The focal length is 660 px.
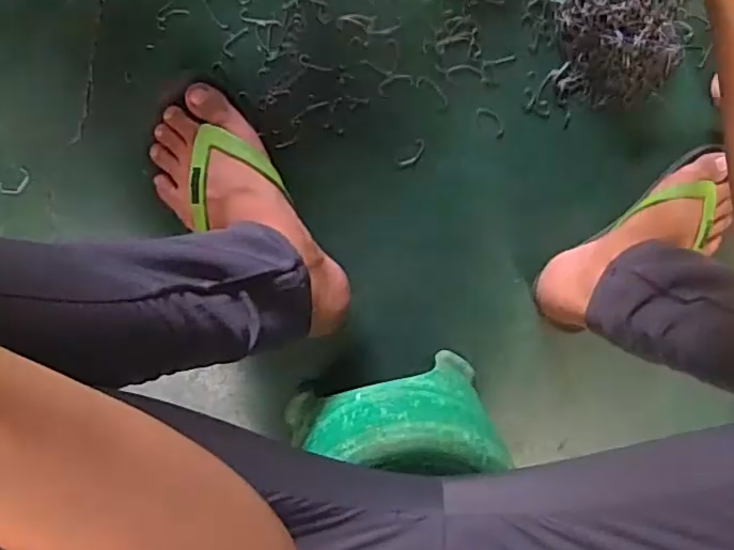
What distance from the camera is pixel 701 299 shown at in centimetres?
47.3

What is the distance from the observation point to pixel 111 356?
38.2 centimetres

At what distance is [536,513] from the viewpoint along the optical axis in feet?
1.206

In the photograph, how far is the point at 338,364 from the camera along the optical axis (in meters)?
0.679

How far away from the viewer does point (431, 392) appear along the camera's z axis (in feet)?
1.898

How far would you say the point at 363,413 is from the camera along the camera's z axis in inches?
21.57

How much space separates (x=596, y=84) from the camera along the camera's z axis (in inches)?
24.02

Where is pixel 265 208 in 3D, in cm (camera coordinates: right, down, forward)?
(-8.4, -5.5, 53.6)

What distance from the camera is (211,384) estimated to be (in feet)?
2.118

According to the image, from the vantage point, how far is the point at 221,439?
0.387m
